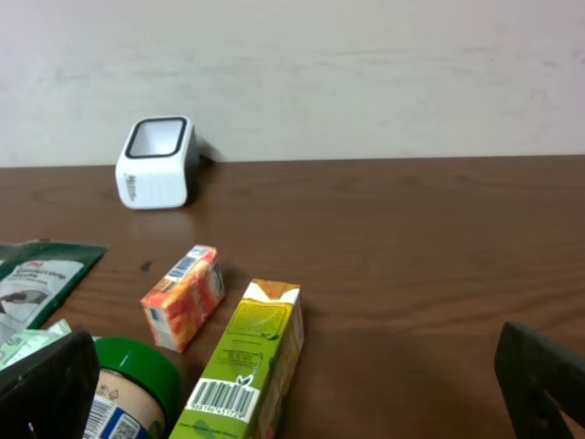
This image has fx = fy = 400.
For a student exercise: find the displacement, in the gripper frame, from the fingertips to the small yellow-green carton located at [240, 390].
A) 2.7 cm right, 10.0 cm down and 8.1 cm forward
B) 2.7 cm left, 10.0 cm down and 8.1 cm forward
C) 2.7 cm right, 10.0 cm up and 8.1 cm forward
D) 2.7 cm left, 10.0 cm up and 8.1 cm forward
B
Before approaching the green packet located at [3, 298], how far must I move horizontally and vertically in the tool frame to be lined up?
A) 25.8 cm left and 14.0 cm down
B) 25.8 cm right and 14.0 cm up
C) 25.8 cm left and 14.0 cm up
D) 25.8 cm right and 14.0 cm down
A
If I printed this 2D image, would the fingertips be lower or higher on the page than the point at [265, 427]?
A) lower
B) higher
B
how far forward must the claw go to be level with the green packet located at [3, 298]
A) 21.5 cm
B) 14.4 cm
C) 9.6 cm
A
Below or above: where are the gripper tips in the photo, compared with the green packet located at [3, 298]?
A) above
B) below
B
